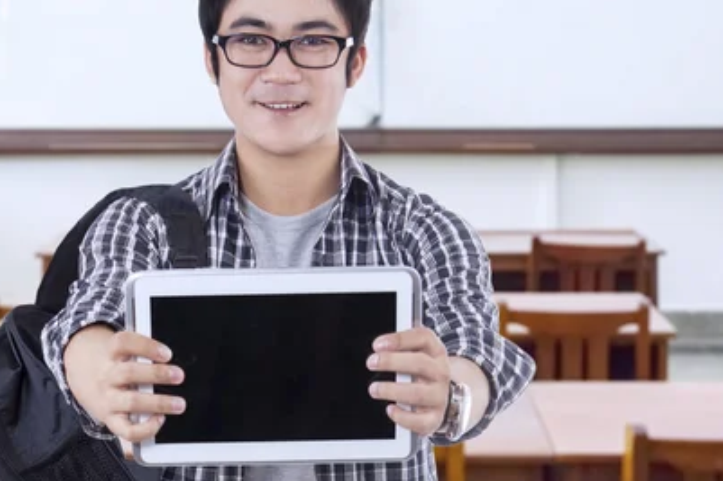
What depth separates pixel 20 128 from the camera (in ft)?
22.4

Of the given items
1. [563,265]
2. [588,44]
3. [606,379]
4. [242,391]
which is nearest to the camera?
[242,391]

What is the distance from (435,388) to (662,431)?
5.58 ft

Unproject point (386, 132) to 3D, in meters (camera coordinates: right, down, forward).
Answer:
(0.13, -0.55, 6.77)

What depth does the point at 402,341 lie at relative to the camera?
3.51 ft

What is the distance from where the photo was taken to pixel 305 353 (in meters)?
1.09

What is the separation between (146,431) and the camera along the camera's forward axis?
3.48ft

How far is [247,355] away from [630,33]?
236 inches

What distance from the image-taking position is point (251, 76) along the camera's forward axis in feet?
3.98

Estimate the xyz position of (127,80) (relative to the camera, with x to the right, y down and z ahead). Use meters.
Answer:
(-1.21, -0.83, 6.82)

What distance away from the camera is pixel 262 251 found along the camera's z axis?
4.18 feet

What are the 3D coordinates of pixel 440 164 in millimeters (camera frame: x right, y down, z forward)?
(415, -396, 6914)

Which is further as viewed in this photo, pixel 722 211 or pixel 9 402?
pixel 722 211

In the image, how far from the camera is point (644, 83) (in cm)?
678

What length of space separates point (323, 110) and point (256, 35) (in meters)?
0.09

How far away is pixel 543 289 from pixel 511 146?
178 centimetres

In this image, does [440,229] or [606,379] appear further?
[606,379]

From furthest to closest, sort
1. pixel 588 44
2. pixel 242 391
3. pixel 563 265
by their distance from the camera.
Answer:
pixel 588 44 > pixel 563 265 > pixel 242 391

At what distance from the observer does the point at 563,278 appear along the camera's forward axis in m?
4.81

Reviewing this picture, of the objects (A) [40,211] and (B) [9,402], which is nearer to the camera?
(B) [9,402]

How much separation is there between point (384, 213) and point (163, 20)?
18.8ft

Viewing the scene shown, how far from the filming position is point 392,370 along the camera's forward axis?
107 cm

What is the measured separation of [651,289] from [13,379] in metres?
4.26
